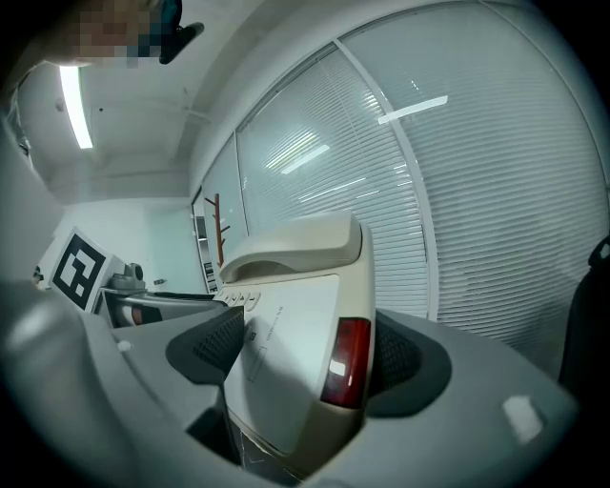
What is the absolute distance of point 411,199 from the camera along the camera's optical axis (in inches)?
18.23

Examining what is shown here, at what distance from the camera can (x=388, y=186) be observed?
50.6 cm

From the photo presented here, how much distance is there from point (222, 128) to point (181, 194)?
175.9cm

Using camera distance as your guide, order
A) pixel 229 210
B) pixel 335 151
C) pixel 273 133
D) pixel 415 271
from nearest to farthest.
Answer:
pixel 415 271, pixel 335 151, pixel 273 133, pixel 229 210

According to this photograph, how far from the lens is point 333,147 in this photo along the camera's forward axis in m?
0.612

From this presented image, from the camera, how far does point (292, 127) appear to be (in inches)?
28.75

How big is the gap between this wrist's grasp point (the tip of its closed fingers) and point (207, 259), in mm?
3078

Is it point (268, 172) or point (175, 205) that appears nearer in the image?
point (268, 172)

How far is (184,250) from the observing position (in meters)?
2.196

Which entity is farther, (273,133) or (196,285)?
(196,285)

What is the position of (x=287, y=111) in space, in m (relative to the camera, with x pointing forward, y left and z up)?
(0.731, 0.111, 0.837)

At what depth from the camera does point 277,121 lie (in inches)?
31.02

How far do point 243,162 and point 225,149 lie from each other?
0.468 metres

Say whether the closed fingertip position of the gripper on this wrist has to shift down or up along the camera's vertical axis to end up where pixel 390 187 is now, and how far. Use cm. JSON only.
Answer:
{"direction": "up", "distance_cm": 26.9}

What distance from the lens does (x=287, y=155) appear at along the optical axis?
78.1cm

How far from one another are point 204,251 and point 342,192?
2.843m

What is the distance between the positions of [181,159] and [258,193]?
277.2 cm

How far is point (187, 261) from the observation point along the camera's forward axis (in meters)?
2.216

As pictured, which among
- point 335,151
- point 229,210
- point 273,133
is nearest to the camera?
point 335,151

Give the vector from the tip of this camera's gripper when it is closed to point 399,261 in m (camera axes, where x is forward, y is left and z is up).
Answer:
(0.414, -0.393, -0.028)

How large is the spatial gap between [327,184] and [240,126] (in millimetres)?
1092

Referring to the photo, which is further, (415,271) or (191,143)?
(191,143)

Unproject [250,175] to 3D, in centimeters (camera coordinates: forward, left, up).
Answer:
(101.4, 42.0, 50.8)

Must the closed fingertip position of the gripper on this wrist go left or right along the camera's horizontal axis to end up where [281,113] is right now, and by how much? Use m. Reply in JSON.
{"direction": "left", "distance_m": 0.146}

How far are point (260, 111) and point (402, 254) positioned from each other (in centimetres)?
134.0

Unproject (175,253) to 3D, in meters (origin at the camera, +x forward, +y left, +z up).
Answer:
(2.080, 2.318, -0.203)

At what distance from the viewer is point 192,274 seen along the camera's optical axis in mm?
2256
